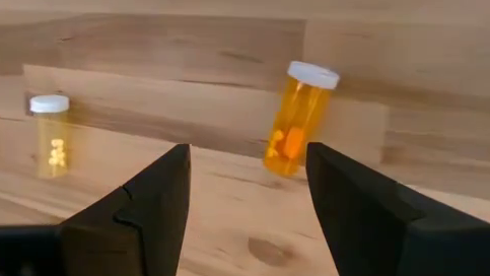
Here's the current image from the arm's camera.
<question>If the yellow bottle at (49, 132) were slid sideways to the nearer side edge of the photo, which edge would it reach, right or left?</question>
<answer>Left.</answer>
<question>If a person looks straight into the lens, is the orange bottle at (298, 120) on their left side relative to the yellow bottle at (49, 132)?</question>
<answer>Yes.</answer>
